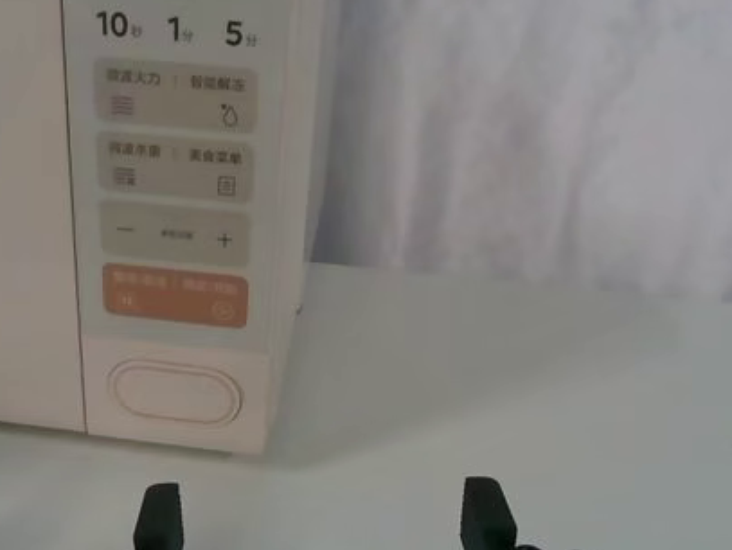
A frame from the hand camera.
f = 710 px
> need distance the backdrop at (614,67) to the point at (635,534)
Report lengths in m.
0.376 m
> how far away is the point at (662,49) from the point at (477,322)
Report lengths in m.
0.267 m
> What's the distance to the backdrop at (614,67) from the camera position in m?
0.567 m
> What's the z-distance of the point at (662,49) from the camera in m?
0.561 m
> Of the point at (382,248) and the point at (477,322), which has the smaller depth?
the point at (477,322)
> In this image, which is closer: the point at (635,534) or the point at (130,284)?
the point at (130,284)
> Report the depth value at the point at (470,15). Report lengths in m.
0.549 m
